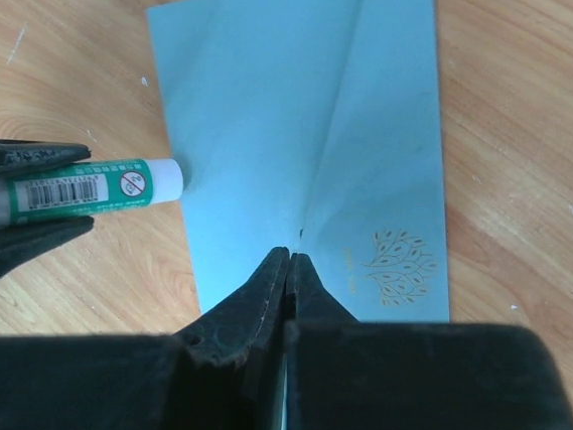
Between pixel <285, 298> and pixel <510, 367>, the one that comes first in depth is pixel <510, 367>.
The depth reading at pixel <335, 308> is 9.3cm.
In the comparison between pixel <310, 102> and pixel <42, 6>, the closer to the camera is pixel <310, 102>.
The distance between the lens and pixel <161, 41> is 17.7cm.
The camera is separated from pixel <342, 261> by 17.2cm.
